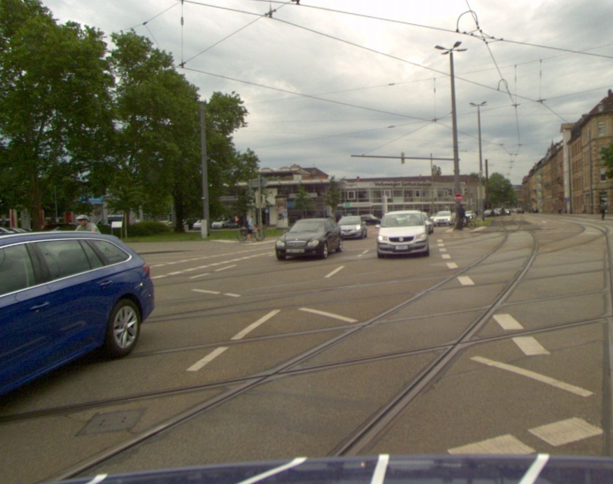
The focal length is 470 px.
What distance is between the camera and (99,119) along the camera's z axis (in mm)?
40282

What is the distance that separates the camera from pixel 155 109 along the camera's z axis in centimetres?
4654

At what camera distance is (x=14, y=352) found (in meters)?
4.32

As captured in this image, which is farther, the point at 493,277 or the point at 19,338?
the point at 493,277

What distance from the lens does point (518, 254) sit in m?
14.6

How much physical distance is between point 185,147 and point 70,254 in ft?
144

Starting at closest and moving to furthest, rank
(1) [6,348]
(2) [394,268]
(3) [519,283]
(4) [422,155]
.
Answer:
(1) [6,348] < (3) [519,283] < (2) [394,268] < (4) [422,155]

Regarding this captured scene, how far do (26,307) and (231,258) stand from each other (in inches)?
593

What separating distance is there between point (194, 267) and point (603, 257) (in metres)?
12.9

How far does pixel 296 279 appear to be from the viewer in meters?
12.6

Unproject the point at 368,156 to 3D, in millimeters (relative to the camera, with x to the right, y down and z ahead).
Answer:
(5093, -6712, 36290)

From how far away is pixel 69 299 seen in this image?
16.5ft

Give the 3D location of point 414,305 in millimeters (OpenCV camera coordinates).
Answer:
(1946, 1097, 8051)

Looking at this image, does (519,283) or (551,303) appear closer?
(551,303)

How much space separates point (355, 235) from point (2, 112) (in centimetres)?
2779

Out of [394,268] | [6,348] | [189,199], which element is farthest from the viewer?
[189,199]

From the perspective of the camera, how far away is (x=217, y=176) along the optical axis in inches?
2096

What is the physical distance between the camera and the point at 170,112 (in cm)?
4465

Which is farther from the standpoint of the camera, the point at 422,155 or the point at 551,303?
the point at 422,155

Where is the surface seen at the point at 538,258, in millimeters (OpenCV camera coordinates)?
(7108, 522, 13399)

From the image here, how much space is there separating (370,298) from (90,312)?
5183 mm

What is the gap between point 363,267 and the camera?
1431cm

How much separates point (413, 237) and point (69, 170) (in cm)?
3960
